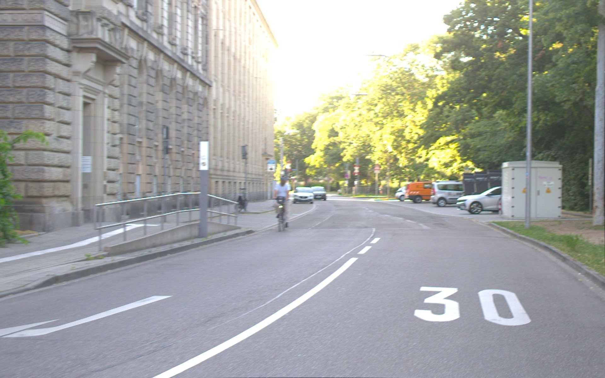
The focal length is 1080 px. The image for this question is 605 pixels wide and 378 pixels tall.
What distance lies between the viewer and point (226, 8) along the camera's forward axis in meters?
62.9

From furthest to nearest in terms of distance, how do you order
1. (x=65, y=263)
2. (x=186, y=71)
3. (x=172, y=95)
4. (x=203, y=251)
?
(x=186, y=71) → (x=172, y=95) → (x=203, y=251) → (x=65, y=263)

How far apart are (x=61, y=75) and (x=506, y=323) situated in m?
15.5

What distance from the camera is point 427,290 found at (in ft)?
50.5

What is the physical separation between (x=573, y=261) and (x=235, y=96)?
4981cm

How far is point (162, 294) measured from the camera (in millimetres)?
14410

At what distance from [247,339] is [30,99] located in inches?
603

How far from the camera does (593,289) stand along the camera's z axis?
1605cm

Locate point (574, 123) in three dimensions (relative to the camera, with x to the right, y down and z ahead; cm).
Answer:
(1436, -324, 5667)

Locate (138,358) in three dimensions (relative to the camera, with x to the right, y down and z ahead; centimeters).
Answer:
(-136, 144, 902)

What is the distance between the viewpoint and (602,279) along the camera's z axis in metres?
16.8

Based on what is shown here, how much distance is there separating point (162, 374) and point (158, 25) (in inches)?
1381

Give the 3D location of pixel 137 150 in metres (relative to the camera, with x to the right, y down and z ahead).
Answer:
(-5.77, -1.23, 38.28)

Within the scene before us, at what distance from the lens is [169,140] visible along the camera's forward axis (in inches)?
1778

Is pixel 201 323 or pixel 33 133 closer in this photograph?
pixel 201 323

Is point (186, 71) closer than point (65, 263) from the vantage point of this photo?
No

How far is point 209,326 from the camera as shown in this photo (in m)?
11.0

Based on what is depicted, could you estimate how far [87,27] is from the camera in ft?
86.3

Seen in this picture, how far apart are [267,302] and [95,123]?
1649 centimetres

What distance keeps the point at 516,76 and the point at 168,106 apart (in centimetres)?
1433

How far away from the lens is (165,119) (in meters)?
45.1

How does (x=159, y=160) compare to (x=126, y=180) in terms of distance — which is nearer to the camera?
(x=126, y=180)

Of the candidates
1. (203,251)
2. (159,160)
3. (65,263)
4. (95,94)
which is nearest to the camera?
(65,263)
